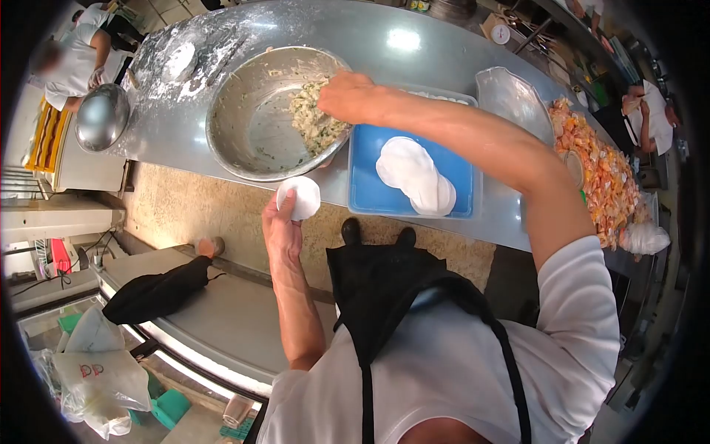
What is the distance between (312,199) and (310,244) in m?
1.041

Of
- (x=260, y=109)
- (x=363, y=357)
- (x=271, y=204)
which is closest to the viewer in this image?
(x=363, y=357)

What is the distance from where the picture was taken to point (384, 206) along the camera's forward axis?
0.487 meters

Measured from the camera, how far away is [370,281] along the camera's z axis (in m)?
0.482

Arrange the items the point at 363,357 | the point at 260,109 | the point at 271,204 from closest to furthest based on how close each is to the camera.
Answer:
the point at 363,357
the point at 271,204
the point at 260,109

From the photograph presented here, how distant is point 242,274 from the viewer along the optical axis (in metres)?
1.252

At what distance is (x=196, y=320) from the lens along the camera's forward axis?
76.8cm

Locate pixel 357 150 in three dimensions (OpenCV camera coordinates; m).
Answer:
(0.024, -0.143, 0.486)

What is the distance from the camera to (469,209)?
47.6 centimetres

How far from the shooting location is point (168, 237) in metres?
1.507

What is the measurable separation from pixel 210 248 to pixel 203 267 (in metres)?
0.411

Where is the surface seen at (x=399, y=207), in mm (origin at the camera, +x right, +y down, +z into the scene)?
(112, -16, 483)

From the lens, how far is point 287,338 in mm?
376

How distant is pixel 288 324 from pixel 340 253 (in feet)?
1.306

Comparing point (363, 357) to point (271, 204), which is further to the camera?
point (271, 204)

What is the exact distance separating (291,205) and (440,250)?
1.248 meters

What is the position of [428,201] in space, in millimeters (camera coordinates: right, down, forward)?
(173, -30, 460)

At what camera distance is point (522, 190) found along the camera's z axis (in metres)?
0.206

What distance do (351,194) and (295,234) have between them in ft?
0.520

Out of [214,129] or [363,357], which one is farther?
[214,129]

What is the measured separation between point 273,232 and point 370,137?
0.291 meters

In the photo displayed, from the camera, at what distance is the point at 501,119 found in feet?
0.631
